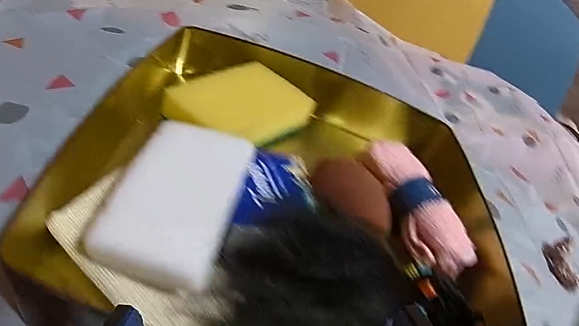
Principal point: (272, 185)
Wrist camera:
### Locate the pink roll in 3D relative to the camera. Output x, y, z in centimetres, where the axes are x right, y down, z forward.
(11.5, 1.9, 24.8)

